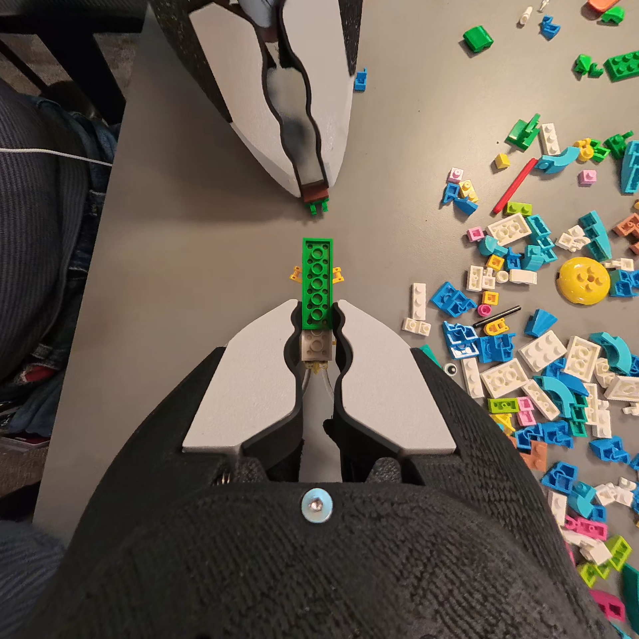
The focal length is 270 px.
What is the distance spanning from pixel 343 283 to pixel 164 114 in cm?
18.4

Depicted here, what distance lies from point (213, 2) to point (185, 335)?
16.6cm

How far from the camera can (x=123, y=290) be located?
18.1 centimetres

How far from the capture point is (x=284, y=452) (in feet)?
0.242

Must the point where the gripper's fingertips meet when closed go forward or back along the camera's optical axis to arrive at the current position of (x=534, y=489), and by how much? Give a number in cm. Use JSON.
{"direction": "back", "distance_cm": 8.7}

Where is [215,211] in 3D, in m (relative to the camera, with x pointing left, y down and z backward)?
(0.073, -0.076, -0.187)

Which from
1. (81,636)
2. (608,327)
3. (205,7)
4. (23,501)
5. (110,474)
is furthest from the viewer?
(23,501)

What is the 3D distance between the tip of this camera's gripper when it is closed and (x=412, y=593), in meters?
0.116

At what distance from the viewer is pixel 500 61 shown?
0.199m

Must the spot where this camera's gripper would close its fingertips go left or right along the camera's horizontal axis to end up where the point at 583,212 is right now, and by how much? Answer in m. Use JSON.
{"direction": "right", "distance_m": 0.179}

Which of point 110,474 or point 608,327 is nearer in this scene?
point 110,474

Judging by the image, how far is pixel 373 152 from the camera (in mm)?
191

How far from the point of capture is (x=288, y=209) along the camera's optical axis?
0.613ft

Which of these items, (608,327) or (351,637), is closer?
(351,637)

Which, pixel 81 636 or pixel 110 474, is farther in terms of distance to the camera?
pixel 110 474

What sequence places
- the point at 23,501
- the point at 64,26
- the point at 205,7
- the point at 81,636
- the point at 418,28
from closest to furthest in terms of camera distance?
1. the point at 81,636
2. the point at 205,7
3. the point at 418,28
4. the point at 64,26
5. the point at 23,501

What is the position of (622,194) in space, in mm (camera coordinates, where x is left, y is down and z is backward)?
(-207, -85, -183)

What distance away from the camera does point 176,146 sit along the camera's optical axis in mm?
195

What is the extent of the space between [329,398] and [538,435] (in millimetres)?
125

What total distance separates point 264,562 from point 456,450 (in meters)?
0.046

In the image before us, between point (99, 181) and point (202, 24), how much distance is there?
241 mm

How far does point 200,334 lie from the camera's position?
0.577 feet

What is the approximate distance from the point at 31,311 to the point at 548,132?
423 millimetres

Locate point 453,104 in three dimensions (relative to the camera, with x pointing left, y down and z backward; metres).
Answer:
(-0.098, -0.157, -0.195)

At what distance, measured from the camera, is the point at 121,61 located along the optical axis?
1.069 m

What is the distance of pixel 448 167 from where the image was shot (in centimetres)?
18.9

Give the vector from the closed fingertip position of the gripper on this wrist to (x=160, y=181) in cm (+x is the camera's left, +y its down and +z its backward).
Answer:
(11.3, -8.9, -4.8)
